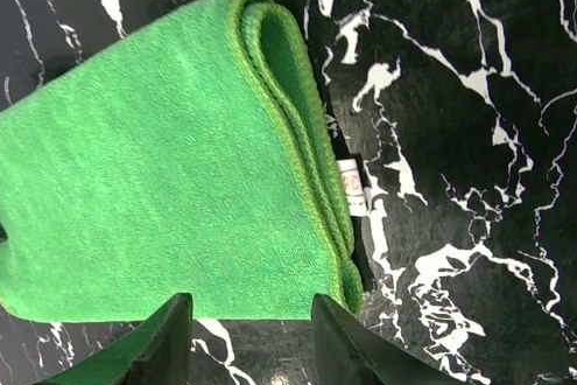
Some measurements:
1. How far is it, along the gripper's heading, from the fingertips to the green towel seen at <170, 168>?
About 8.9 centimetres.
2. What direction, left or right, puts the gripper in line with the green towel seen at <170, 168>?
Left.
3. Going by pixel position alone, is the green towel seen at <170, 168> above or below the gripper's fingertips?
Above.
